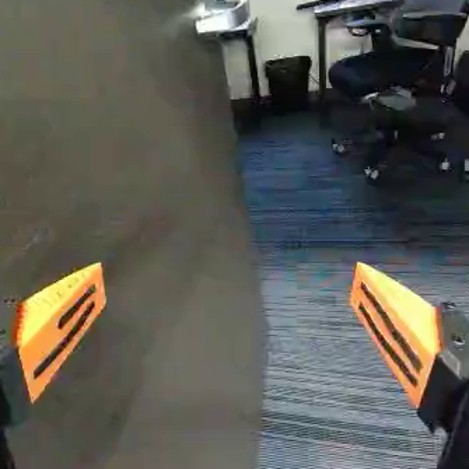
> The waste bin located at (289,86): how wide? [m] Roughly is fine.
0.3 m.
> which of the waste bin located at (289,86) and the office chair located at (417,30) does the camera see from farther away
The waste bin.
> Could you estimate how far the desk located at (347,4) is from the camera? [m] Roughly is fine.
2.2 m.
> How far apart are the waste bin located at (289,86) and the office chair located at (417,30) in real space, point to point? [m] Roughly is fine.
1.2 m.
